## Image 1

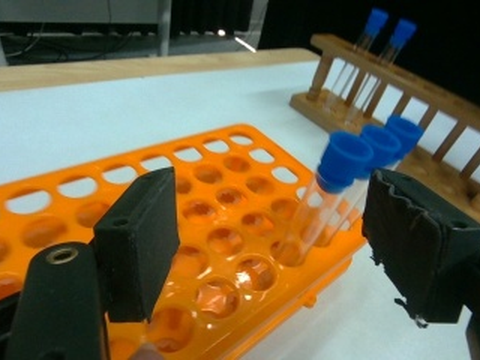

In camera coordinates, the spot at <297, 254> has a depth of 15.2 centimetres.
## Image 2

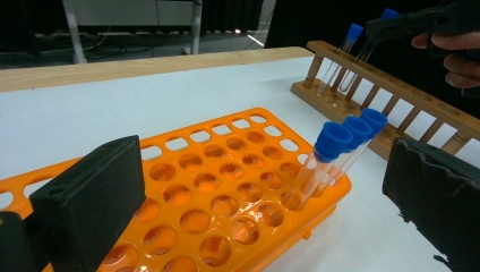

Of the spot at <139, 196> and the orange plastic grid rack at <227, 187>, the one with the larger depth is the orange plastic grid rack at <227, 187>.
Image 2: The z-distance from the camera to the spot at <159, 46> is 193.1 centimetres.
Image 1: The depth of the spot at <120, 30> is 202.7 centimetres.
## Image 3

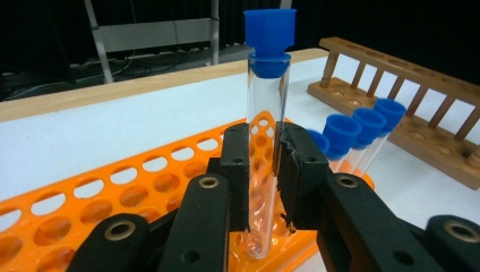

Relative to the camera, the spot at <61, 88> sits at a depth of 157.3 centimetres.
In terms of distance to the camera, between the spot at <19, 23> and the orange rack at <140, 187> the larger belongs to the spot at <19, 23>.
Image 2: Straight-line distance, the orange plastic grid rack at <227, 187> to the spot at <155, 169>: 5.4 centimetres.
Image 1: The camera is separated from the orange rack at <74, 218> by 15.2 centimetres.
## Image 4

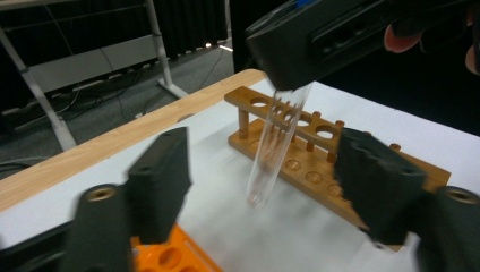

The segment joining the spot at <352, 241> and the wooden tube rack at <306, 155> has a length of 11.6 centimetres.
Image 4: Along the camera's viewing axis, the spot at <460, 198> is 6.3 centimetres out.
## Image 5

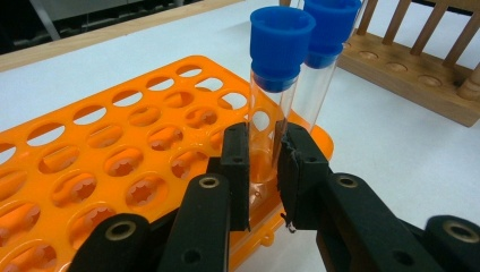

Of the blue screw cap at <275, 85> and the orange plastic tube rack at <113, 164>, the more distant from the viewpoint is the orange plastic tube rack.
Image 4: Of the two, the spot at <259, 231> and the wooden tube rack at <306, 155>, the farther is the wooden tube rack at <306, 155>.
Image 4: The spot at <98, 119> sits 157.0 centimetres from the camera.
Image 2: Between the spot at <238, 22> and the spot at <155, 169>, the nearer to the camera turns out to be the spot at <155, 169>.
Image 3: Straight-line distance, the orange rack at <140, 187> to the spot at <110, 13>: 191.3 centimetres.
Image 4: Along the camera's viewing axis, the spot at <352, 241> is 24.6 centimetres out.
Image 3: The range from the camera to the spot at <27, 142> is 26.4 centimetres.
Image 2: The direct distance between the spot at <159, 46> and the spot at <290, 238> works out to 204.7 centimetres.
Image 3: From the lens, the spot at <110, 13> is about 166.0 centimetres away.
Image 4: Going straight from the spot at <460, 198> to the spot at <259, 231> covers 21.8 centimetres.
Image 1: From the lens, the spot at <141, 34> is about 212.3 centimetres away.
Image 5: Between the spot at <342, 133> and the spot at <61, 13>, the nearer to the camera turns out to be the spot at <342, 133>.
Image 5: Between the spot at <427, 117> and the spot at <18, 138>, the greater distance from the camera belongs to the spot at <427, 117>.
